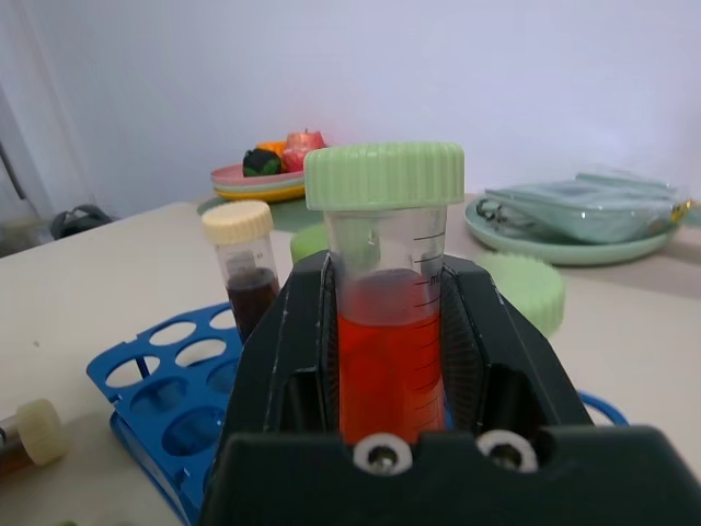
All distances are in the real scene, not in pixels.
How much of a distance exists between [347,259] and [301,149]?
627mm

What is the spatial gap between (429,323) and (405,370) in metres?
0.011

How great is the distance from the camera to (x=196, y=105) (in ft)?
2.817

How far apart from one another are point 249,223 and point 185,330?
13.3 centimetres

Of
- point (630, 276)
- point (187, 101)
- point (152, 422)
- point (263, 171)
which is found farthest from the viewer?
point (187, 101)

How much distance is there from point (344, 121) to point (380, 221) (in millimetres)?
638

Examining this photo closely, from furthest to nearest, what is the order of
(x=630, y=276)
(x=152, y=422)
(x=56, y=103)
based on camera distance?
(x=56, y=103)
(x=630, y=276)
(x=152, y=422)

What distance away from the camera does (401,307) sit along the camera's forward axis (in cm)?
8.6

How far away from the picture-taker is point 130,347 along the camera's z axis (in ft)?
0.788

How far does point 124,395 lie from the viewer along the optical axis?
0.658 ft

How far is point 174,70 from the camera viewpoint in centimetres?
85.7

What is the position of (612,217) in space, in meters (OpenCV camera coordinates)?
(0.216, -0.036, 0.346)

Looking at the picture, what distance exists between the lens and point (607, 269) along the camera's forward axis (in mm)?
358

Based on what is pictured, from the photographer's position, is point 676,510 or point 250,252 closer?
point 676,510

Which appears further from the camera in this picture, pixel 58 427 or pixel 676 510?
pixel 58 427

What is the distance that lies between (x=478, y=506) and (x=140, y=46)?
106.4 centimetres

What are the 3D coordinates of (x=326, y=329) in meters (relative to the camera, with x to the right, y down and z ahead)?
(-0.003, 0.011, 0.071)

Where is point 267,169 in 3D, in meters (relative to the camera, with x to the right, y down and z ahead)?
(-0.120, -0.144, 0.670)

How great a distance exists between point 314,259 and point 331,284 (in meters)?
0.012

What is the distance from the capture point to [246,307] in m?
0.213

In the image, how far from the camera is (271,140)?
784 millimetres

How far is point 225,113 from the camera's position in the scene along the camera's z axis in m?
0.822

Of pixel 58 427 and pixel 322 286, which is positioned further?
pixel 58 427
